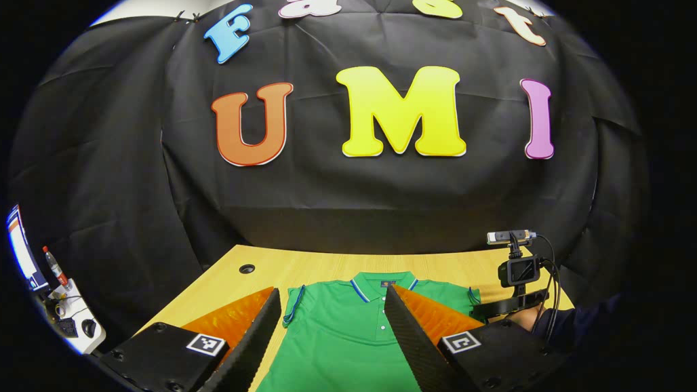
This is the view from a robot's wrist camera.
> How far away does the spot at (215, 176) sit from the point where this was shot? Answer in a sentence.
The range from the camera to the spot at (215, 176) is 61.7 cm.
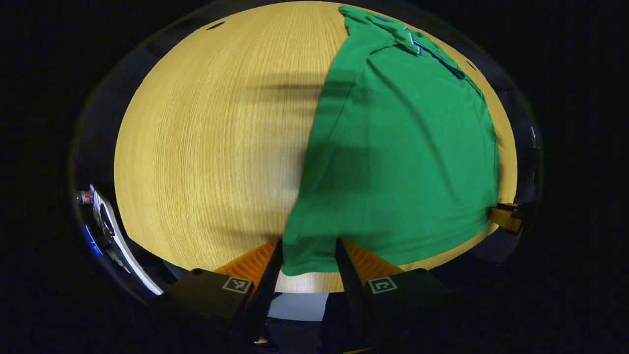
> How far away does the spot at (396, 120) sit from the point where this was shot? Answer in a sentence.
The range from the camera to the spot at (396, 120) is 13.4 cm.
